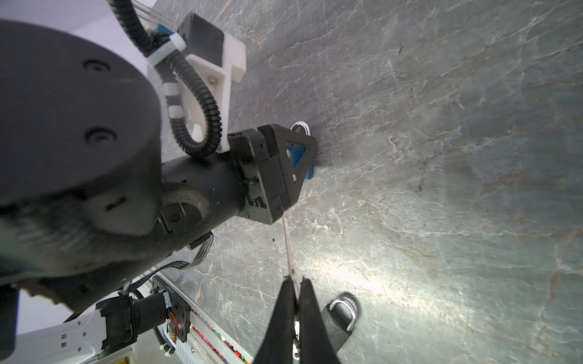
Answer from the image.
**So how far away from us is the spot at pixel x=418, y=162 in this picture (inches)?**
6.7

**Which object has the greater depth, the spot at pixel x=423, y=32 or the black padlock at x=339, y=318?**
black padlock at x=339, y=318

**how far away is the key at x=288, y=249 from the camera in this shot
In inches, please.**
8.1

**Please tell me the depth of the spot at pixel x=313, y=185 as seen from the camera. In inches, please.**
9.3

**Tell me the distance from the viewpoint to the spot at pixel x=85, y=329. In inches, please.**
12.6

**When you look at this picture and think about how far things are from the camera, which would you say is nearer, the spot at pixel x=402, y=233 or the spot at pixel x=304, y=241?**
spot at pixel x=402, y=233

